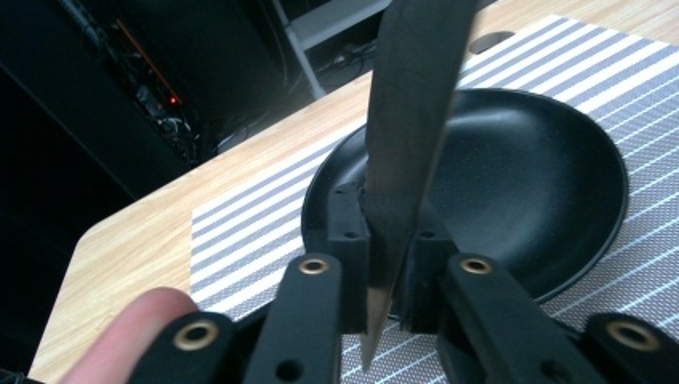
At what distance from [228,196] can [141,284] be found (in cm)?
11.8

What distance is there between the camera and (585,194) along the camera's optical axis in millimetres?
205

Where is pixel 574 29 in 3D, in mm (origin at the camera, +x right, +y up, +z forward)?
(236, 165, 348)

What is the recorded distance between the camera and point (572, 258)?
0.587 ft

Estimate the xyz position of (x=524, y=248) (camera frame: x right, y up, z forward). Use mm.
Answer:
(109, -33, 205)

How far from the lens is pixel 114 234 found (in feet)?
1.368

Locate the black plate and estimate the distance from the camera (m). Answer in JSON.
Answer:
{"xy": [519, 175], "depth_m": 0.243}

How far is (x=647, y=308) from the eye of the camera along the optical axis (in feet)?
0.563

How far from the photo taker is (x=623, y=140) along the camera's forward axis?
24.0 cm

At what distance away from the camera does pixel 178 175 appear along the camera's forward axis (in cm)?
143.4

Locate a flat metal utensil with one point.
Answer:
[409,120]

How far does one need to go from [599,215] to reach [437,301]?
0.166 m

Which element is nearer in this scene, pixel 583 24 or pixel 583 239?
pixel 583 239

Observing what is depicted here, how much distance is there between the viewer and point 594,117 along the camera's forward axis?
0.263m

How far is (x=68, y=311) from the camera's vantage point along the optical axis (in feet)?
1.143

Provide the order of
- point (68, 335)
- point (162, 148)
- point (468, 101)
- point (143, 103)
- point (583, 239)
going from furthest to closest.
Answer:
1. point (143, 103)
2. point (162, 148)
3. point (68, 335)
4. point (468, 101)
5. point (583, 239)

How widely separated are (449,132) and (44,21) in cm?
127.2

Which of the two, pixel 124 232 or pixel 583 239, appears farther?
pixel 124 232

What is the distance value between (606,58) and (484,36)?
138mm
